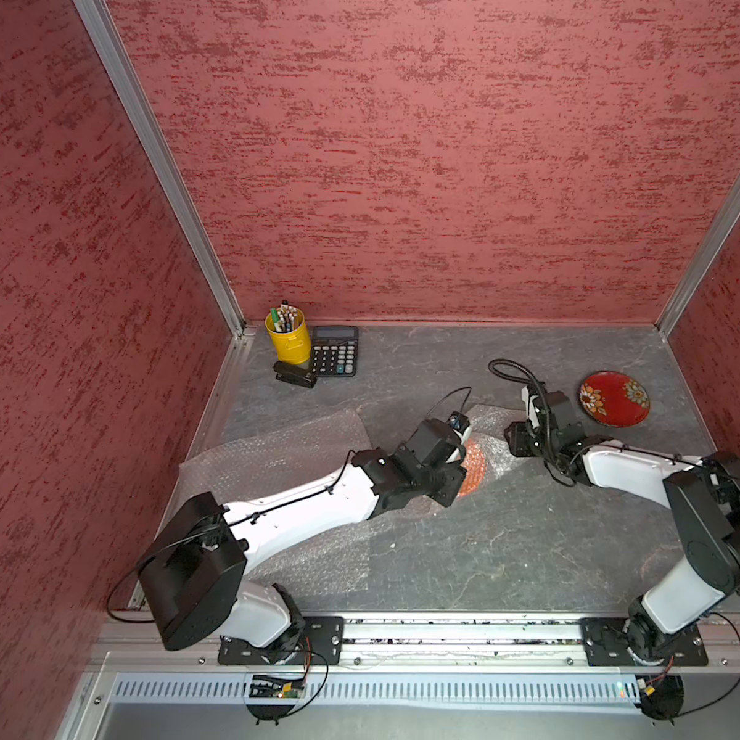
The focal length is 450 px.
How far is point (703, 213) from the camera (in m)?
1.01
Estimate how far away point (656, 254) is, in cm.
109.5
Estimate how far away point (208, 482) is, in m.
0.93
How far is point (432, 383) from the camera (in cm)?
111.2
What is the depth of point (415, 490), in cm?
62.4
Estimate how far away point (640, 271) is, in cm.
112.4
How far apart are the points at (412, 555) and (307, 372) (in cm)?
50.2
